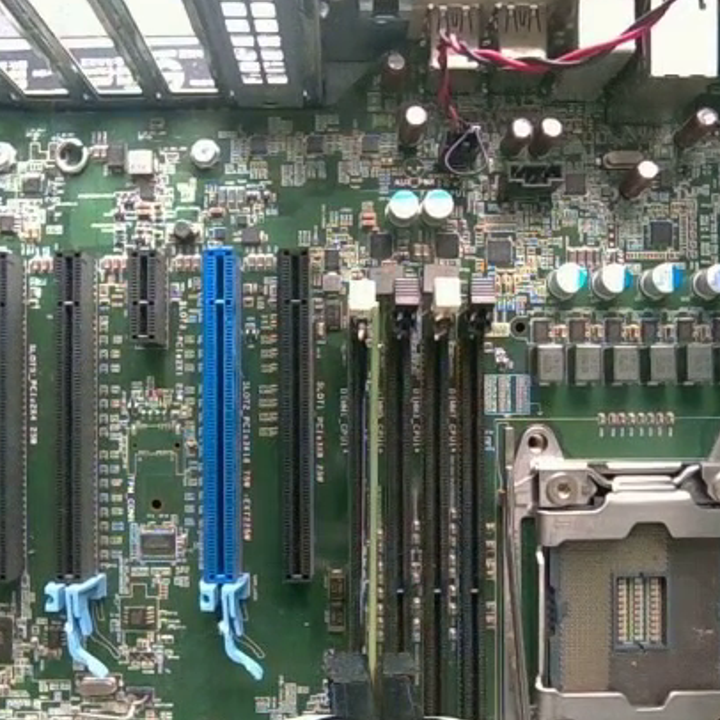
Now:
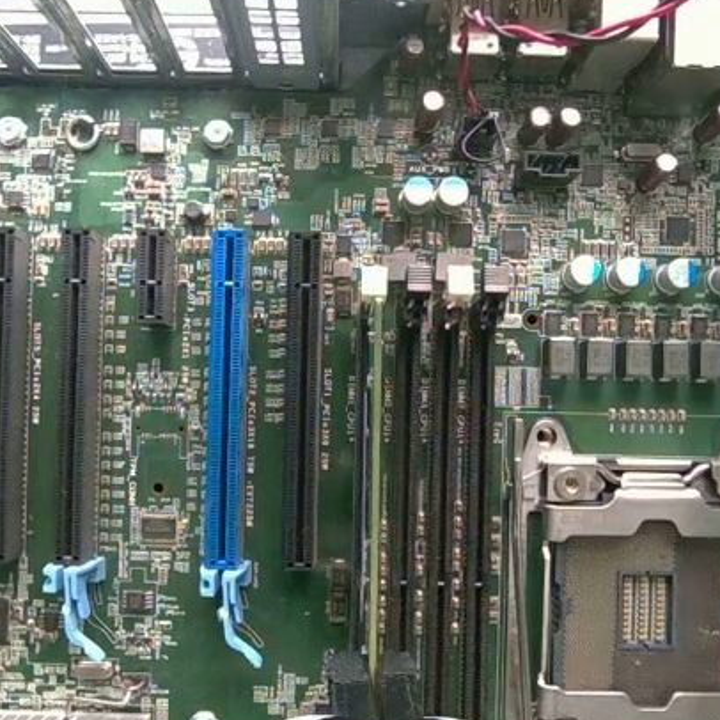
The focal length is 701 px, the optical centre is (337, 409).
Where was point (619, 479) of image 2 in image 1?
[610, 483]
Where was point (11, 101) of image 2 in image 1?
[0, 127]
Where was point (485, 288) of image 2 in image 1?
[472, 298]
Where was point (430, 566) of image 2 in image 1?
[426, 574]
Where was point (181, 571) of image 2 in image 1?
[181, 586]
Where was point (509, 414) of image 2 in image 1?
[500, 421]
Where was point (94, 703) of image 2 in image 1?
[99, 718]
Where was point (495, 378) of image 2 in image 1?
[485, 387]
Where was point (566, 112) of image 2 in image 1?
[547, 123]
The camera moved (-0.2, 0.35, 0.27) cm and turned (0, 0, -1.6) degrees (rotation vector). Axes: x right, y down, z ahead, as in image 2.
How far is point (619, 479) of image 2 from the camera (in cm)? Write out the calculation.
In image 1: (610, 483)
Lens distortion: small
With the camera's turn undone = (610, 483) rotated by (0, 0, 1.6) degrees = (608, 491)
Disparity in y = 491 - 479 = 12 px
Pixels from centre = 491 - 409 = 82 px
Depth = (focal length * move down - pixels from centre * move ahead) / disparity = (701 * 0.35 - 82 * 0.27) / 12 = (245.35 - 22.14) / 12 = 223.21 / 12 = 18.6 cm
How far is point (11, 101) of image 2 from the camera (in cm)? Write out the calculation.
In image 1: (0, 127)
Lens distortion: small
With the camera's turn undone = (0, 127) rotated by (0, 0, 1.6) degrees = (8, 118)
Disparity in y = 118 - 101 = 17 px
Pixels from centre = 118 - 409 = -291 px
Depth = (focal length * move down - pixels from centre * move ahead) / disparity = (701 * 0.35 - (-291) * 0.27) / 17 = (245.35 - (-78.57)) / 17 = 323.92 / 17 = 19.1 cm
